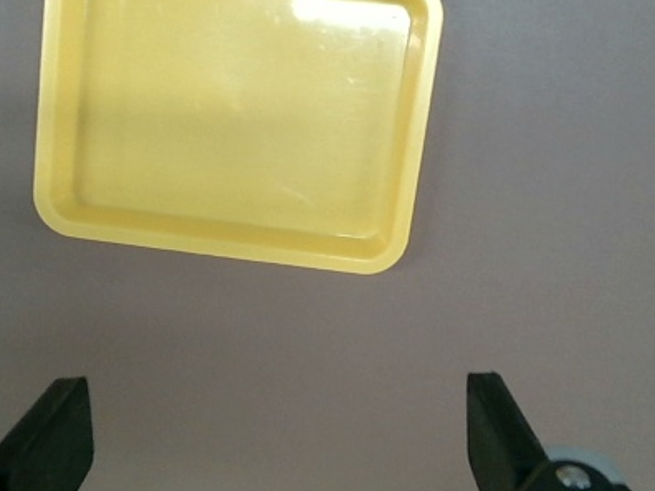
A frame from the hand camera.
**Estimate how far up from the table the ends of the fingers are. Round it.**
I'd estimate 42 cm.

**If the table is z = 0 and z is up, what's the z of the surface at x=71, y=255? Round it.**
Its height is 0 cm.

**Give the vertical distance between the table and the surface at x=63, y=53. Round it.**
Its height is 2 cm.

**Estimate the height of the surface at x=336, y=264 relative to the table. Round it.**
Its height is 3 cm.

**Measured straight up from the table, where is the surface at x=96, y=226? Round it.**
Its height is 3 cm.

